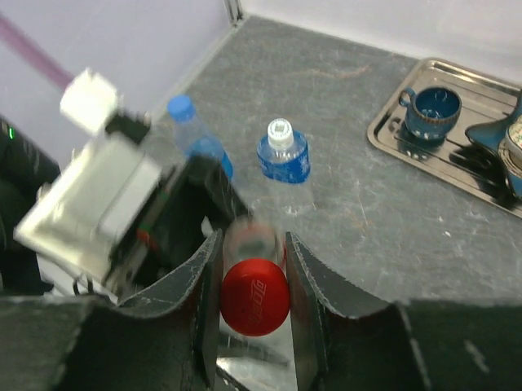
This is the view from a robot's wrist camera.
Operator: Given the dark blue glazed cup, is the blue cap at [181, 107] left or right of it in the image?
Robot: left
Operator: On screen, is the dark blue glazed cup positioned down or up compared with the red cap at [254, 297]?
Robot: up
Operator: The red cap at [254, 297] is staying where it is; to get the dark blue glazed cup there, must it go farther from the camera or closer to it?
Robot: closer
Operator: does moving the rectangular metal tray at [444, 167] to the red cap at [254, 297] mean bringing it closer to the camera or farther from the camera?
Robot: closer
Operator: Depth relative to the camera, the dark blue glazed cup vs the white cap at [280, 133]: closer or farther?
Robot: farther
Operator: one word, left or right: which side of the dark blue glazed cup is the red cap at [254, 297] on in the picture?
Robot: left
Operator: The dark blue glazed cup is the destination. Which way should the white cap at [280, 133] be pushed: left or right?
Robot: right
